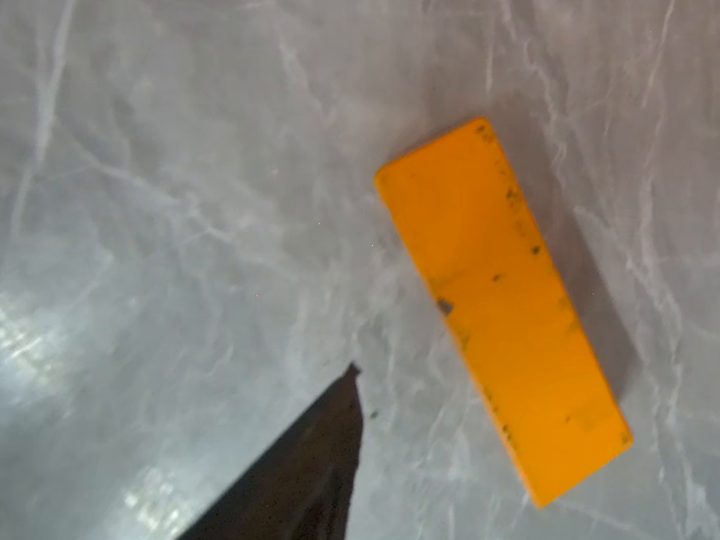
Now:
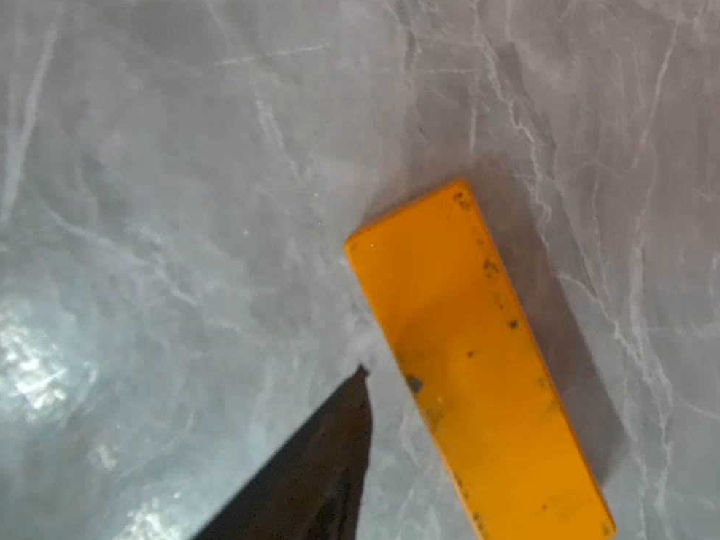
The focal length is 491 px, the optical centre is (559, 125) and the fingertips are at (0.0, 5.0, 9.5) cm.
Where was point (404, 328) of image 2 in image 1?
[432, 256]
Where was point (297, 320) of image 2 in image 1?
[327, 255]
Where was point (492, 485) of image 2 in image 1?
[520, 399]
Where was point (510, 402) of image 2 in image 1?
[534, 322]
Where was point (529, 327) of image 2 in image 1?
[550, 254]
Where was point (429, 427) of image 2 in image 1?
[459, 346]
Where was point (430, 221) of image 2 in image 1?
[456, 153]
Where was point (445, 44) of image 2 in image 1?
out of view
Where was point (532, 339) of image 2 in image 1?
[553, 265]
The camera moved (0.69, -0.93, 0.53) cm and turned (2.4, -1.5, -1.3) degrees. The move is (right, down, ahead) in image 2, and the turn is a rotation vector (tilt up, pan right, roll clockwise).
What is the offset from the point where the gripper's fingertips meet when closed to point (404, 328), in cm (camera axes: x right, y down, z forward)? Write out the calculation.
Same point in image 1: (432, 256)
Lens distortion: small
With the camera's turn undone = (432, 256) rotated by (-2.4, 1.5, 1.3) degrees = (441, 275)
Parallax in y = 275 − 328 = -53 px
Pixels from centre = 275 − 125 = 150 px
Depth = (focal length × move down − pixels from centre × move ahead) ÷ parallax = (491 × (-0.93) − 150 × 0.53) ÷ (-53) = (-456.63 − 79.5) ÷ (-53) = -536.13 ÷ (-53) = 10.1 cm
Right of the camera ≈ -3.2 cm
Down from the camera ≈ 3.9 cm
From the fingertips = (right, down, depth) − fingertips = (-3.2, 3.9, 10.1) − (0.0, 5.0, 9.5) = (-3.2, -1.1, 0.6) cm
Is that point where the fingertips would close? maybe
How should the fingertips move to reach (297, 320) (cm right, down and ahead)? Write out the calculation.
Same point in image 1: (327, 255)
Lens distortion: small
With the camera's turn undone = (327, 255) rotated by (-2.4, 1.5, 1.3) degrees = (337, 270)
Parallax in y = 270 − 320 = -50 px
Pixels from centre = 270 − 125 = 145 px
Depth = (focal length × move down − pixels from centre × move ahead) ÷ parallax = (491 × (-0.93) − 145 × 0.53) ÷ (-50) = (-456.63 − 76.85) ÷ (-50) = -533.48 ÷ (-50) = 10.7 cm
Right of the camera ≈ -5.7 cm
Down from the camera ≈ 4.0 cm
From the fingertips = (right, down, depth) − fingertips = (-5.7, 4.0, 10.7) − (0.0, 5.0, 9.5) = (-5.7, -1.0, 1.2) cm
Is that point where the fingertips would close? no
